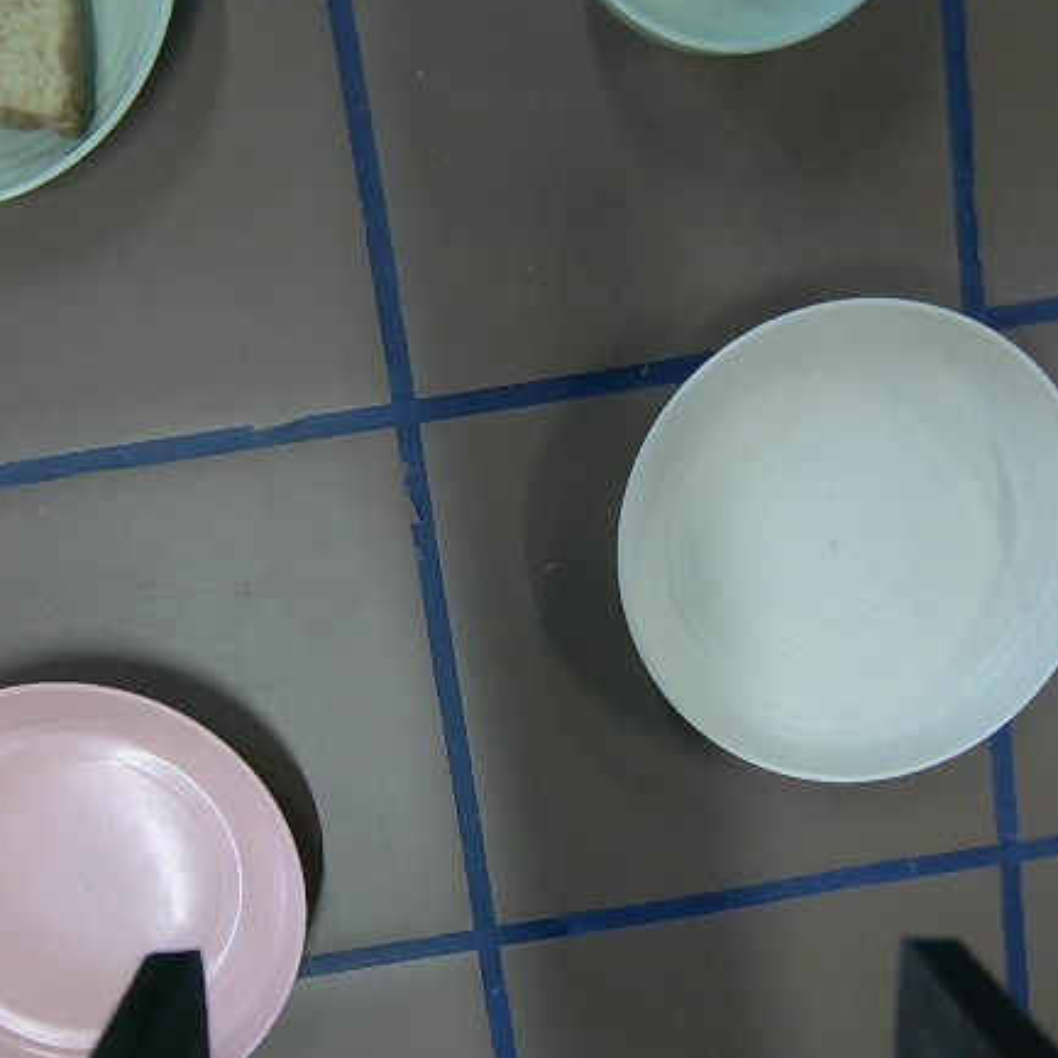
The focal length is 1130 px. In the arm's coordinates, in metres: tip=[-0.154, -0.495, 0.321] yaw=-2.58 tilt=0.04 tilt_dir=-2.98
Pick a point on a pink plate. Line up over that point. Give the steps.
Pink plate: at (50, 834)
Where the gripper would land: (461, 597)
Gap right in the picture: about -0.184 m
Gap up in the picture: about -0.101 m
Picture right, in the arm's axes = (cos(yaw), sin(yaw)) = (cos(-2.58), sin(-2.58)) = (-0.846, -0.533)
Picture up, in the arm's axes = (-sin(yaw), cos(yaw)) = (0.533, -0.846)
Move = gap right * picture right + gap up * picture up = -0.184 * (-0.846, -0.533) + (-0.101) * (0.533, -0.846) = (0.102, 0.184) m
New position = tip + move = (-0.154, -0.495) + (0.102, 0.184) = (-0.052, -0.311) m
Length of the move = sqrt(0.102^2 + 0.184^2) = 0.210 m
Lined up before moving (within 0.02 m)? 0.210 >= 0.02, so no
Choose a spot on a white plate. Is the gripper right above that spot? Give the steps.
White plate: at (858, 529)
Where the gripper would land: (461, 597)
Gap right in the picture: about 0.171 m
Gap up in the picture: about 0.027 m
Picture right, in the arm's axes = (cos(yaw), sin(yaw)) = (cos(-2.58), sin(-2.58)) = (-0.846, -0.533)
Picture up, in the arm's axes = (-sin(yaw), cos(yaw)) = (0.533, -0.846)
Move = gap right * picture right + gap up * picture up = 0.171 * (-0.846, -0.533) + 0.027 * (0.533, -0.846) = (-0.130, -0.114) m
New position = tip + move = (-0.154, -0.495) + (-0.130, -0.114) = (-0.284, -0.609) m
Length of the move = sqrt((-0.130)^2 + (-0.114)^2) = 0.173 m
Lined up (within 0.02 m)? 0.173 >= 0.02, so no
